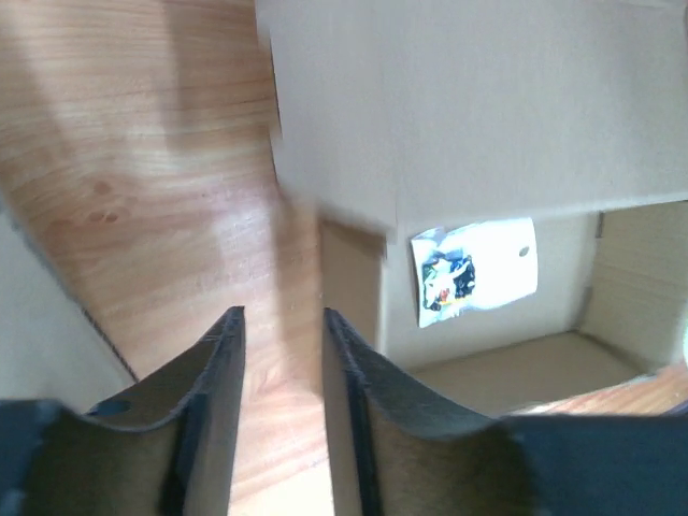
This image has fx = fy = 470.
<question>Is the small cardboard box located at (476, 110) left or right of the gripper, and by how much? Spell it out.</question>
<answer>right: seven centimetres</answer>
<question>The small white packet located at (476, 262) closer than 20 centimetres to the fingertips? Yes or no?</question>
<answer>yes</answer>
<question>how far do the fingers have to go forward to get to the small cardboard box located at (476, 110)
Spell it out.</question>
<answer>seven centimetres</answer>
